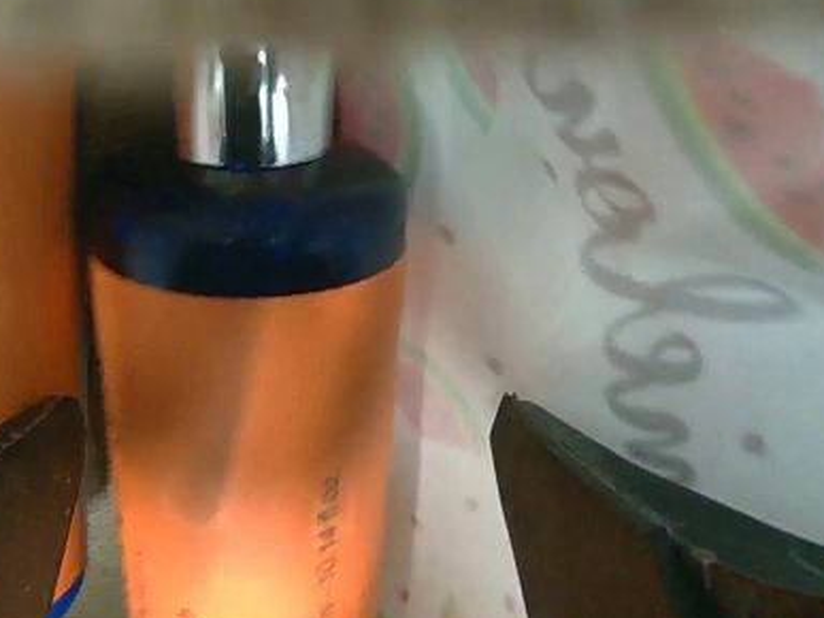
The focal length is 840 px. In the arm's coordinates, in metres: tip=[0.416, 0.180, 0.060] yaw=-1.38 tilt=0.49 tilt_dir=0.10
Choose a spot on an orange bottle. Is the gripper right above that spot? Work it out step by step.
Orange bottle: at (248, 518)
Going straight down, the gripper lands at: (285, 416)
Gap right in the image ≈ -0.008 m
Gap up in the image ≈ -0.014 m
Image right, in the arm's axes = (cos(yaw), sin(yaw)) = (cos(-1.38), sin(-1.38)) = (0.190, -0.982)
Image up, in the arm's axes = (-sin(yaw), cos(yaw)) = (0.982, 0.190)
Move = gap right * image right + gap up * image up = -0.008 * (0.190, -0.982) + (-0.014) * (0.982, 0.190) = (-0.015, 0.005) m
New position = tip + move = (0.416, 0.180) + (-0.015, 0.005) = (0.401, 0.185) m
Length of the move = sqrt((-0.015)^2 + 0.005^2) = 0.016 m
Lined up (within 0.02 m)? 0.016 < 0.02, so yes
